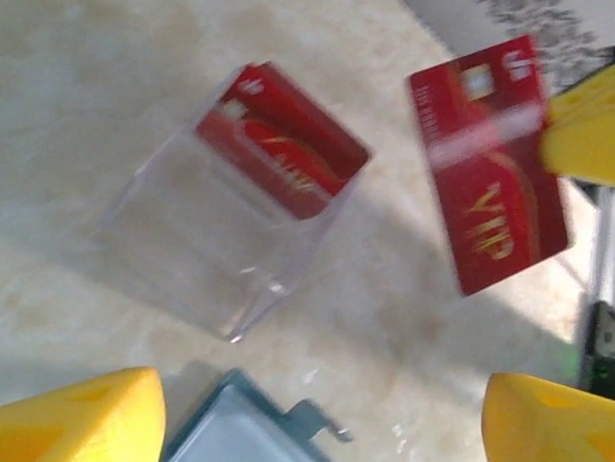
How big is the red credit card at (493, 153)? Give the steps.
Actual size ≈ 8.2 cm
Edges: (469, 56), (522, 270)
Size in pixels = sqrt((522 - 469)^2 + (270 - 56)^2) = 220 px
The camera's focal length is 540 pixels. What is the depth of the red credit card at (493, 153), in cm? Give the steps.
Depth = focal length * actual size / size in pixels = 540 * 8.2 / 220 = 20.1 cm
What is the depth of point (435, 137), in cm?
18.7
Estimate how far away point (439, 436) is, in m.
0.364
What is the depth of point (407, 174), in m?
0.478
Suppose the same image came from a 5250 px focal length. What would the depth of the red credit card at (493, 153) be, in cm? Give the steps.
Depth = focal length * actual size / size in pixels = 5250 * 8.2 / 220 = 195.7 cm
